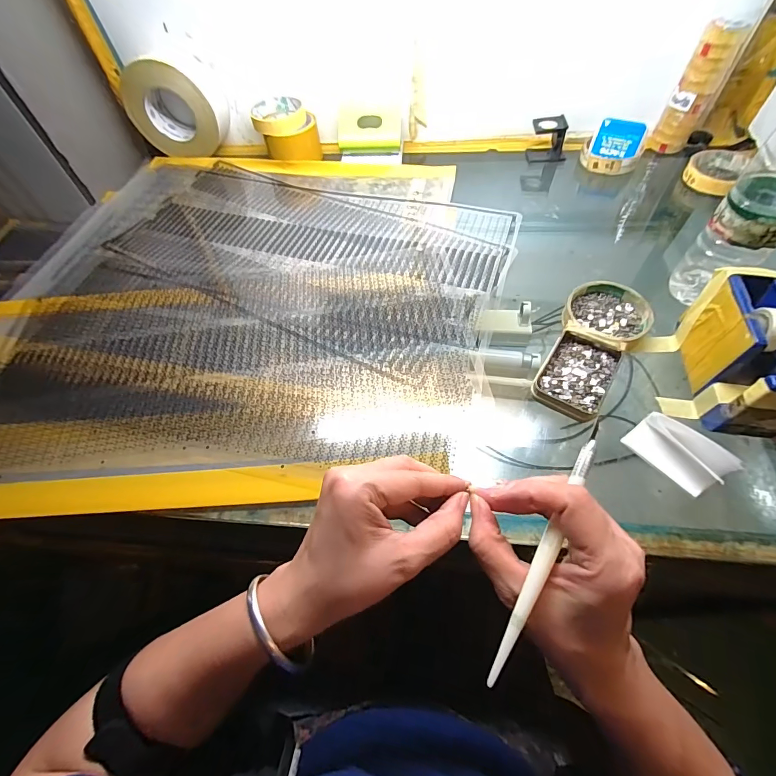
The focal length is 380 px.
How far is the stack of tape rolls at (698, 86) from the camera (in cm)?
54.4
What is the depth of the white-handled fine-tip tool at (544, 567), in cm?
20.8
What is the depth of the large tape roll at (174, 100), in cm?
61.9
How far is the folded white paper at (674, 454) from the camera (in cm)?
32.0
